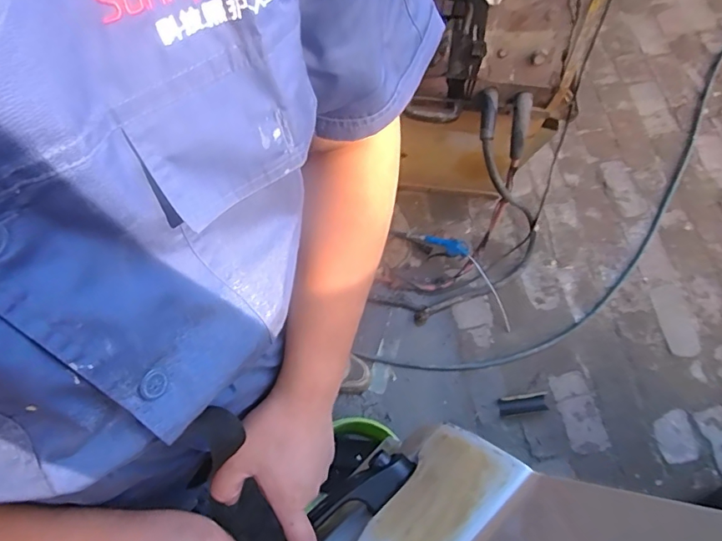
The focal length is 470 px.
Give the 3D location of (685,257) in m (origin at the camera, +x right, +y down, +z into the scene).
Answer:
(1.008, -0.038, 1.519)

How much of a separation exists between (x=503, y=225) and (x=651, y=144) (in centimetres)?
63.1

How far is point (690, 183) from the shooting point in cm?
162.9

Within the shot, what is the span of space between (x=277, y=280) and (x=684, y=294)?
1574mm

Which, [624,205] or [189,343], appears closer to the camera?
[189,343]

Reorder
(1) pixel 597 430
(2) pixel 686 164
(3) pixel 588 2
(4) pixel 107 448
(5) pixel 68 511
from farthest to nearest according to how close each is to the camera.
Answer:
(2) pixel 686 164 > (1) pixel 597 430 > (3) pixel 588 2 > (5) pixel 68 511 > (4) pixel 107 448

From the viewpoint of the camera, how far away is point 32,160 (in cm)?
15.7

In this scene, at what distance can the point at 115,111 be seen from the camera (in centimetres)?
18.3

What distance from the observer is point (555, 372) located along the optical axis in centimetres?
137.3

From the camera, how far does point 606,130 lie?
1725 millimetres

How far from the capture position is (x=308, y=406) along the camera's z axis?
0.39 m

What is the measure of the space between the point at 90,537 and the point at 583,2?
1174 millimetres

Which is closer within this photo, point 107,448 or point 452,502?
point 107,448

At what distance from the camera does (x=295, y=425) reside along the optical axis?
1.275 feet

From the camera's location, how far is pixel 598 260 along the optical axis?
153.2cm

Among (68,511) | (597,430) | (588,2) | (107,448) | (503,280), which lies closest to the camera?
(107,448)

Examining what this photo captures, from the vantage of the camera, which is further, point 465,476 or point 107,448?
point 465,476

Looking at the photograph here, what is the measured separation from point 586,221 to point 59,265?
5.443 ft

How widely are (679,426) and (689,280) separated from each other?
0.46 meters

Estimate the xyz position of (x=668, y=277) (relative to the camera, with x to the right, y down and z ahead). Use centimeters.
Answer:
(94.5, 2.4, 150.0)

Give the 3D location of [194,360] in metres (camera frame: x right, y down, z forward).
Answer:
(-0.092, 0.050, 0.253)

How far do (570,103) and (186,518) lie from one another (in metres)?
1.25

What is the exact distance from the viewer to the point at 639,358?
1397 millimetres
